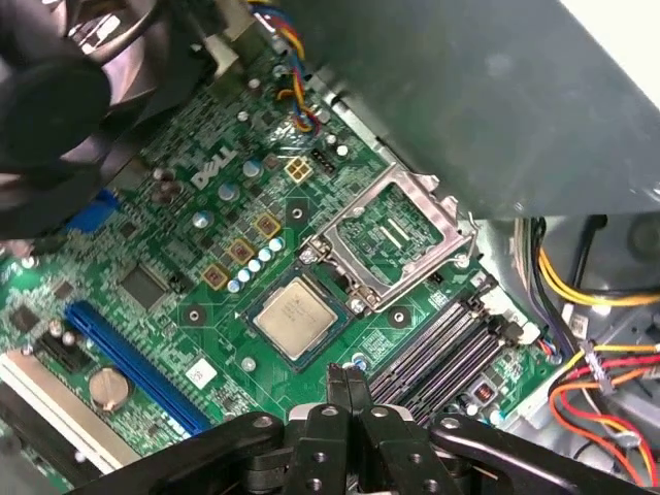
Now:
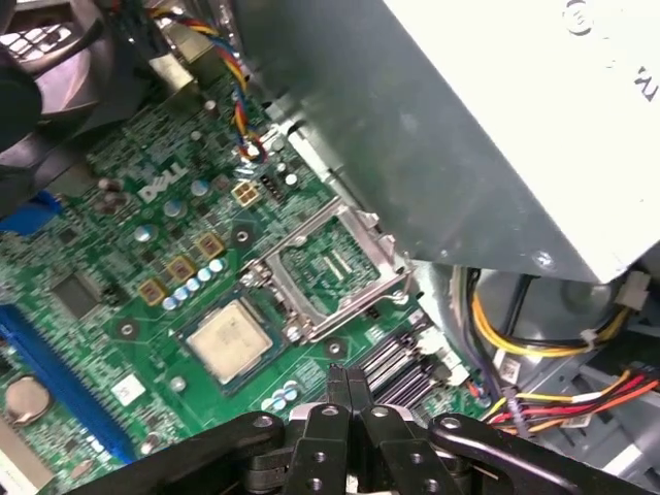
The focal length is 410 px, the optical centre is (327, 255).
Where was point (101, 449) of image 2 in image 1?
[182, 431]
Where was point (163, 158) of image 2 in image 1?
[211, 143]
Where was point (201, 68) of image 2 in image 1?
[242, 46]
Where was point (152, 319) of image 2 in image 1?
[217, 303]
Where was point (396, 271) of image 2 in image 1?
[458, 233]
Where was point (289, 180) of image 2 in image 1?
[340, 152]
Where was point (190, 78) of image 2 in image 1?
[235, 57]
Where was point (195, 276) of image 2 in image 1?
[256, 257]
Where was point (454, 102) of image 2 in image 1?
[568, 28]
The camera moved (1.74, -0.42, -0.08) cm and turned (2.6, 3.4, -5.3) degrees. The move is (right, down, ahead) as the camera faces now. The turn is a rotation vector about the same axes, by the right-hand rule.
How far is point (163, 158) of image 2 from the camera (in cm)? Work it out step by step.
Same point in image 1: (211, 143)
Lens distortion: small
Corrected for the turn = (211, 143) rotated by (-2.6, -3.4, 5.3) degrees = (196, 150)
Parallax in x = 196 - 163 = 33 px
Pixels from centre = 196 - 327 = -131 px
Depth = (focal length * move right - pixels from centre * move ahead) / parallax = (410 * 1.74 - (-131) * (-0.08)) / 33 = (713.4 - 10.48) / 33 = 702.92 / 33 = 21.3 cm
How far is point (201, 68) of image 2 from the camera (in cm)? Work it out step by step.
Same point in image 1: (242, 46)
Lens distortion: small
Corrected for the turn = (242, 46) rotated by (-2.6, -3.4, 5.3) degrees = (237, 59)
Parallax in x = 237 - 201 = 36 px
Pixels from centre = 237 - 327 = -90 px
Depth = (focal length * move right - pixels from centre * move ahead) / parallax = (410 * 1.74 - (-90) * (-0.08)) / 36 = (713.4 - 7.2) / 36 = 706.2 / 36 = 19.6 cm
